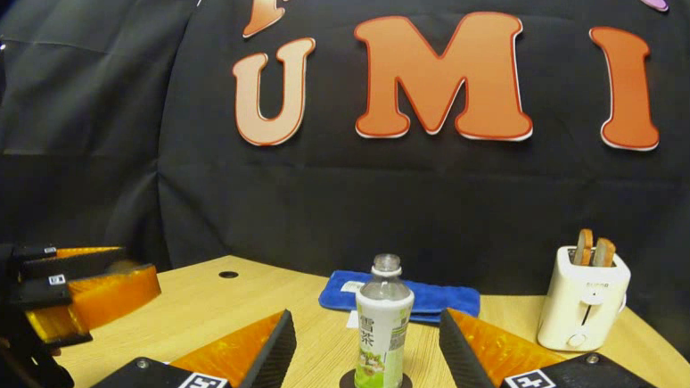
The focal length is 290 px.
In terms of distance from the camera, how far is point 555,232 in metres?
0.43

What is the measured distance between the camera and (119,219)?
67.5 cm

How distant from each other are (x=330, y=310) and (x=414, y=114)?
0.46 m

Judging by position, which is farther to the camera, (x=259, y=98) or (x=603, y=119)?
(x=259, y=98)

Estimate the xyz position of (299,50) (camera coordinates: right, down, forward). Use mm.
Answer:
(-124, -417, 648)

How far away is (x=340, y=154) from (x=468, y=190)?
0.910 feet

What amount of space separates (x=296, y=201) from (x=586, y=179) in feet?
2.06

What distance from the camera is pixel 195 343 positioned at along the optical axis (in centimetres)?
34.9

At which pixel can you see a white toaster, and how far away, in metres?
(583, 297), 0.262 metres

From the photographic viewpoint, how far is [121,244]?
2.203ft

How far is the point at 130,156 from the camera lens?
0.73 m

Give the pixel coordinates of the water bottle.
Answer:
(382, 329)

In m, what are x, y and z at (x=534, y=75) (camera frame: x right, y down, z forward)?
(0.347, -0.251, 0.403)

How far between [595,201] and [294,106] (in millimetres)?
695

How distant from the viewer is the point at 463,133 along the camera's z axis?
48.7cm

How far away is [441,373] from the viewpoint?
298mm

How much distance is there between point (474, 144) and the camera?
0.48 metres

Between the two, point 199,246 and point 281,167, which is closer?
point 281,167

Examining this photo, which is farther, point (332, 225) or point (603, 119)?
point (332, 225)
